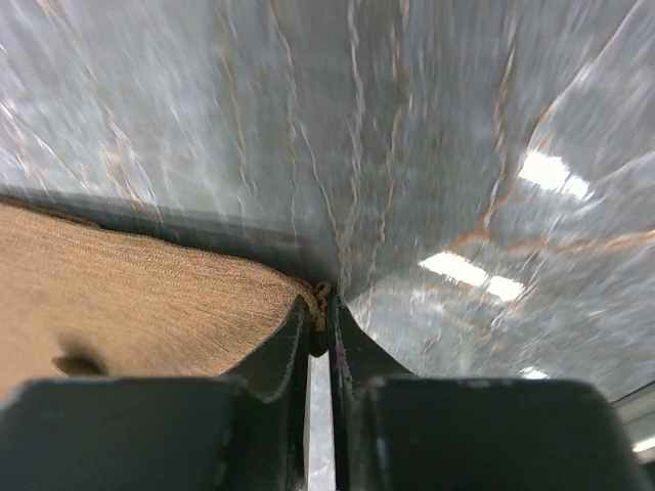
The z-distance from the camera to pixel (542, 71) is 3.1 in.
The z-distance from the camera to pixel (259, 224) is 5.4 in.
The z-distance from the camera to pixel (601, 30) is 2.9 in.
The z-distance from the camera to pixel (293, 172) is 4.6 in.
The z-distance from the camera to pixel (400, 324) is 5.8 in.
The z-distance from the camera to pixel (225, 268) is 6.1 in.
